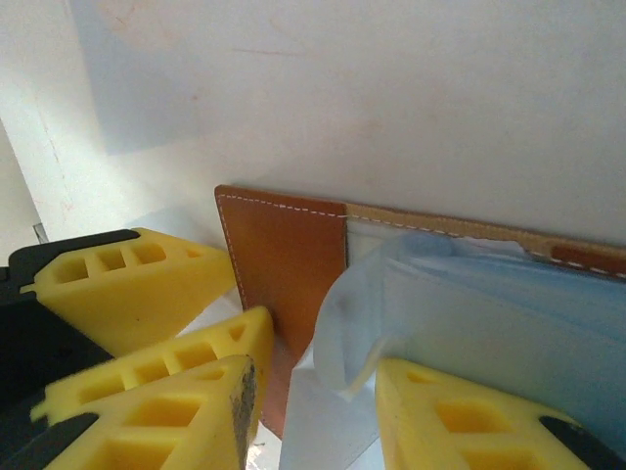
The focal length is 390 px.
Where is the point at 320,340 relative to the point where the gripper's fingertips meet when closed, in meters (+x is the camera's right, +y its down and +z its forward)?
(0.001, -0.006, 0.007)

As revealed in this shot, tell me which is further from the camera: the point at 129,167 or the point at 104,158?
the point at 104,158

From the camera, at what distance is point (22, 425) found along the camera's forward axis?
0.087 meters

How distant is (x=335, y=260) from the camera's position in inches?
3.96

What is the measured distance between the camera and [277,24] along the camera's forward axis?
0.088 m

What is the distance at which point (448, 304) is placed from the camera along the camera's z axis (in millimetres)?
77

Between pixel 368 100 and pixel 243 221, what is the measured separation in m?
0.062

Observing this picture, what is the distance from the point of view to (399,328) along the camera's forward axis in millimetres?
88

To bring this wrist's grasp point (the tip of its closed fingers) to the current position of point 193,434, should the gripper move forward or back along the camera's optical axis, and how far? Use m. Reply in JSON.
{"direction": "back", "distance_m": 0.035}

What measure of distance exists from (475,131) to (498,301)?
0.030 metres

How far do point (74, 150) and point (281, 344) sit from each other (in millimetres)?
213

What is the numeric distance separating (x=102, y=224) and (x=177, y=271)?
0.586ft

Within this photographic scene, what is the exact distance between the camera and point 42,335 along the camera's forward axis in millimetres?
119

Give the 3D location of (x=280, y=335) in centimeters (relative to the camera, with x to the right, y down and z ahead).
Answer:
(-1.1, 3.5, 13.6)

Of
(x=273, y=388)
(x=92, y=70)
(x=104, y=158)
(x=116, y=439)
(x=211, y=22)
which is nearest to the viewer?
(x=116, y=439)

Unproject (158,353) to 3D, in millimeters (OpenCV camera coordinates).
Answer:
(-41, 32, 104)

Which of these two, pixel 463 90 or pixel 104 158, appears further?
pixel 104 158

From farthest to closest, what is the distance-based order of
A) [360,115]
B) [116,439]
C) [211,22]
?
[211,22] > [360,115] > [116,439]

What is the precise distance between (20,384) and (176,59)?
0.380ft

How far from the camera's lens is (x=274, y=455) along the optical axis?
0.631 ft

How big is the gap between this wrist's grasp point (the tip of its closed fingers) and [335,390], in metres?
0.014

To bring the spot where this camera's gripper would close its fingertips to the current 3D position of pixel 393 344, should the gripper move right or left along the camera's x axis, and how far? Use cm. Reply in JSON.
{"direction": "right", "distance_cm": 1.8}

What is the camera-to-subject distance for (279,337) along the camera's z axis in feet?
0.450

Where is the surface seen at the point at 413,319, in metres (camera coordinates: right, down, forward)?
(0.022, 0.019, 0.084)

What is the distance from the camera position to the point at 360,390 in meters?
0.101

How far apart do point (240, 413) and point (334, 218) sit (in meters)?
0.048

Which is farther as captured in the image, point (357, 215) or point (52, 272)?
point (52, 272)
